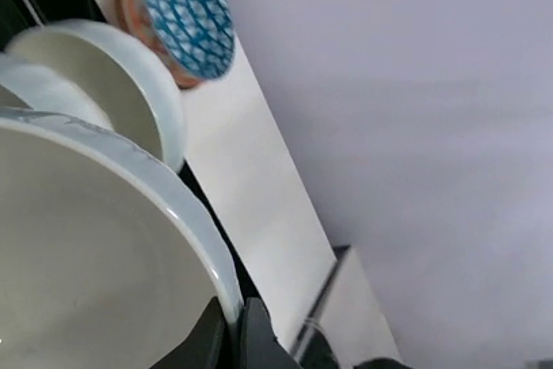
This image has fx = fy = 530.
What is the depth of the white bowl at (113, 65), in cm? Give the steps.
Real span ≈ 9.0 cm
Edges: (45, 26), (185, 128)
Span in the image = √((185 − 45)² + (128 − 26)²) = 173 px
Distance = focal length × real span / span in the image = 530 × 9.0 / 173 = 27.6 cm
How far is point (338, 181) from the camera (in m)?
0.791
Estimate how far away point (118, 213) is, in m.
0.154
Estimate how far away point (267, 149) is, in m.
0.696
